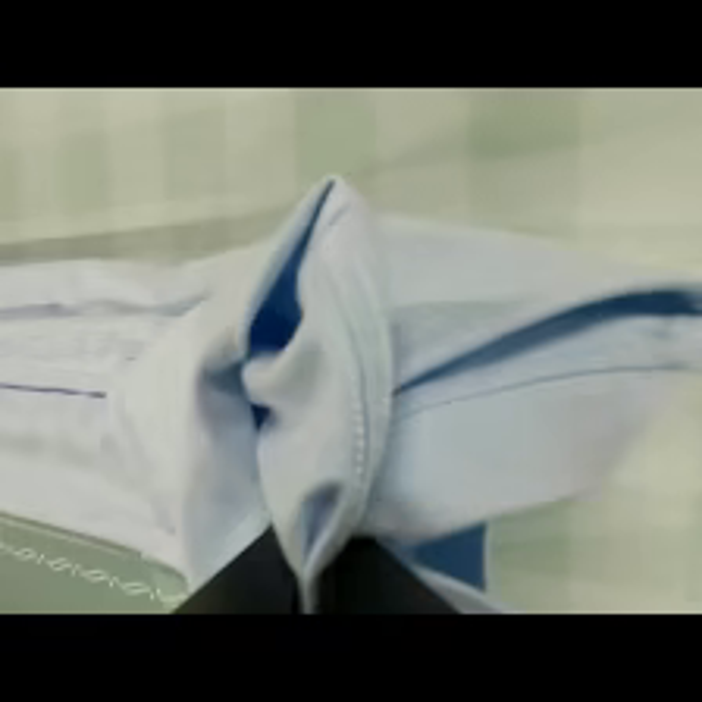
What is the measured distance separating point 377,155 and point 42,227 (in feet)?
0.719

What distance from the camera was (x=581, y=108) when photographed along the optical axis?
244 millimetres

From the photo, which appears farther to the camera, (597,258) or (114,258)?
(114,258)

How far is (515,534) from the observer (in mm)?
282

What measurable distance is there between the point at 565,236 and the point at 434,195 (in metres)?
0.053

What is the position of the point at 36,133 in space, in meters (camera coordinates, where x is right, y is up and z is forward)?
(-0.151, 0.144, 0.404)

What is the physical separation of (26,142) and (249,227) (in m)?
0.167

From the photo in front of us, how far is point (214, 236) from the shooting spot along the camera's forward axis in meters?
0.345

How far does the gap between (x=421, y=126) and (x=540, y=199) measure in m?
0.055

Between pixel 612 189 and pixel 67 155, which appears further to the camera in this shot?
pixel 67 155

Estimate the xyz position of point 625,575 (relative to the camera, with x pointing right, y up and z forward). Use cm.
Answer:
(11.6, -6.7, 26.2)

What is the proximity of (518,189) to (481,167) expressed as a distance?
1.7cm

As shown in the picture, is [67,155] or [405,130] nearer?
[405,130]

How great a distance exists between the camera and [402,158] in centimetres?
28.3

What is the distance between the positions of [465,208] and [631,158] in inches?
2.31

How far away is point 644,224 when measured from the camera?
24.0cm

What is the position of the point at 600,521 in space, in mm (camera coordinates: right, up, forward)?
(108, -48, 264)

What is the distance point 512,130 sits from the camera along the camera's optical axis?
10.15 inches

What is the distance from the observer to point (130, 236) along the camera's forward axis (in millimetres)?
377

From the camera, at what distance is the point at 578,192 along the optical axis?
9.83 inches

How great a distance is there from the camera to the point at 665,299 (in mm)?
231
